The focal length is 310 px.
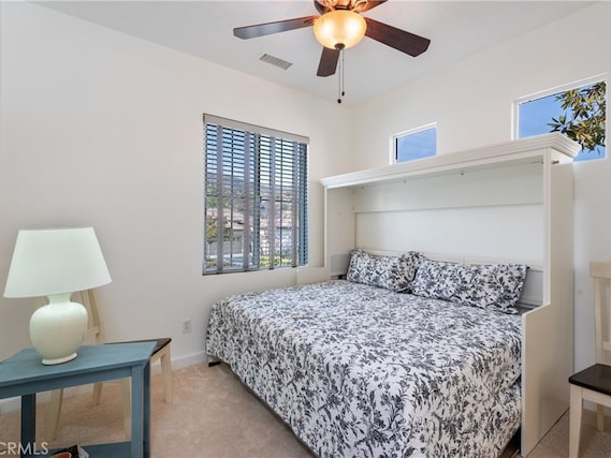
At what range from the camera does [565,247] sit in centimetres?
198

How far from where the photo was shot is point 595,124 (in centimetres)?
211

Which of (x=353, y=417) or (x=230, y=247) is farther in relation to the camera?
(x=230, y=247)

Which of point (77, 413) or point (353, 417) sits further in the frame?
point (77, 413)

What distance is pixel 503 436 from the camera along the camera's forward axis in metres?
1.52

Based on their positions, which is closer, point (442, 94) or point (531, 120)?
point (531, 120)

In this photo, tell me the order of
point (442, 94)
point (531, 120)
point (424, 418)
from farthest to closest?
1. point (442, 94)
2. point (531, 120)
3. point (424, 418)

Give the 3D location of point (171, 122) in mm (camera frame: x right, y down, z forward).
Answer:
(-1161, -926, 2734)

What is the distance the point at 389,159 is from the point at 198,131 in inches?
82.0

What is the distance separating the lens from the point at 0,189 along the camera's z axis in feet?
6.98

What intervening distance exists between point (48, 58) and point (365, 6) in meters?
2.24

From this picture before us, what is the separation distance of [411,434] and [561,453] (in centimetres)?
121

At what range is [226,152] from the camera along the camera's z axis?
3030 millimetres

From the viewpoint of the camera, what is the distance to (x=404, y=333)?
176 cm

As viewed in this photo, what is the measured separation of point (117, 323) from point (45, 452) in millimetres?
1048

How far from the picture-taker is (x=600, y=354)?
179cm

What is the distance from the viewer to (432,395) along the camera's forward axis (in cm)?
124

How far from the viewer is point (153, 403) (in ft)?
7.22

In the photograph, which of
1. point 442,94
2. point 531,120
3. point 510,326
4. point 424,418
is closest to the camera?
point 424,418

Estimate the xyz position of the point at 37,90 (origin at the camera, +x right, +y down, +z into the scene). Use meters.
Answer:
(-1.87, -0.97, 2.24)

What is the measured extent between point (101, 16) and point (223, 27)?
88 cm

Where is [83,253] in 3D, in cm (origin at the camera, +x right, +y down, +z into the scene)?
(-101, 11, 145)

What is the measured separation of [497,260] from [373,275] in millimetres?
1136
